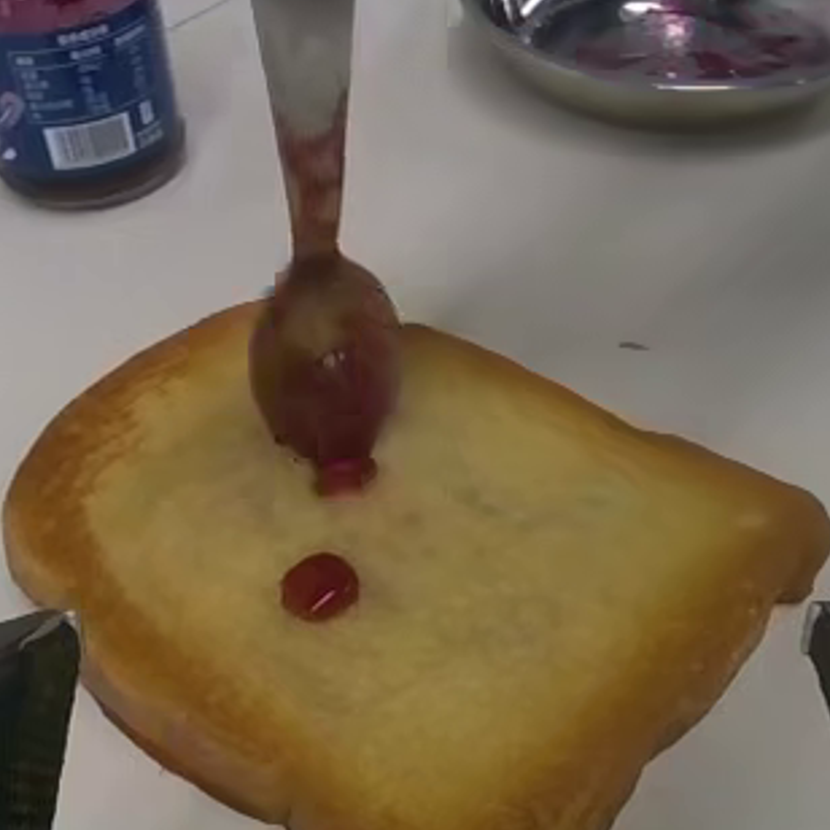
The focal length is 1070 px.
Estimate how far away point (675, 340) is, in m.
0.26
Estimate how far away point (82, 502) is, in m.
0.21
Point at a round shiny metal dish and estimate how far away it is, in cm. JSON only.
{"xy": [586, 6], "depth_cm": 36.2}
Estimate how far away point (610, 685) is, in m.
0.17
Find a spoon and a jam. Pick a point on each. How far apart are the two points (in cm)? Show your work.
Spoon: pixel (322, 354), depth ≈ 18.0 cm
Jam: pixel (322, 586), depth ≈ 18.5 cm
Offset in the image plane ≈ 3.9 cm
Depth offset = 18.5 − 18.0 = 0.5 cm
Distance = √(offset in the image plane² + depth offset²) = √(3.9² + 0.5²) = 3.9 cm
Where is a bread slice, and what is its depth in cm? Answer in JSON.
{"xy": [572, 572], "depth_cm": 18.7}
